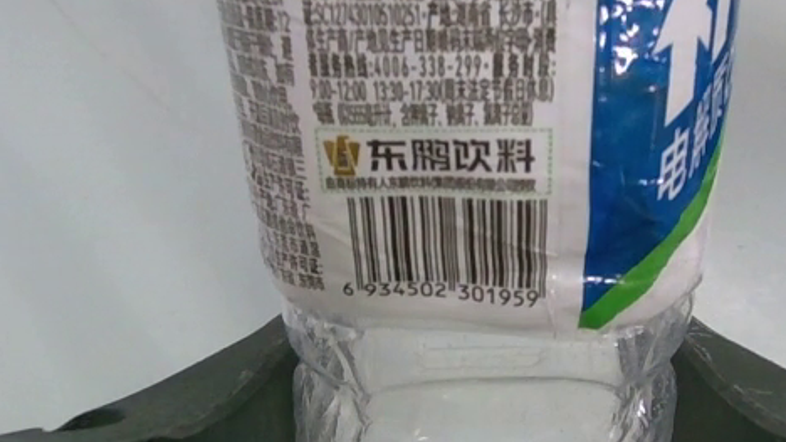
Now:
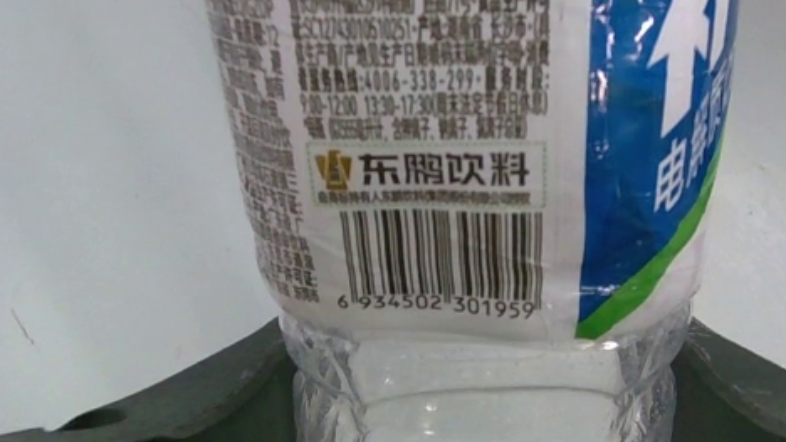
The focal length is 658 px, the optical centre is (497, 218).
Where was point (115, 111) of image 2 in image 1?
[38, 155]
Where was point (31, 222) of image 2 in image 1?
out of view
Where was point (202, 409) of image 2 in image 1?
on the gripper
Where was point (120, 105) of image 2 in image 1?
[44, 148]
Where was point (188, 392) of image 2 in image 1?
on the gripper
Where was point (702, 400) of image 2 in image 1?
on the gripper
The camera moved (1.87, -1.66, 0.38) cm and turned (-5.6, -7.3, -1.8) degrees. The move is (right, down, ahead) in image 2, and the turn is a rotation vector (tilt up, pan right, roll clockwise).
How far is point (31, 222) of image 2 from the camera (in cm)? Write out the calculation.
In image 1: out of view, so can't triangulate
Estimated depth ≈ 40.1 cm
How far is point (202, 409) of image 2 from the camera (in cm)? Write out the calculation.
In image 1: it moves with the camera, so can't triangulate
Estimated depth ≈ 8.0 cm
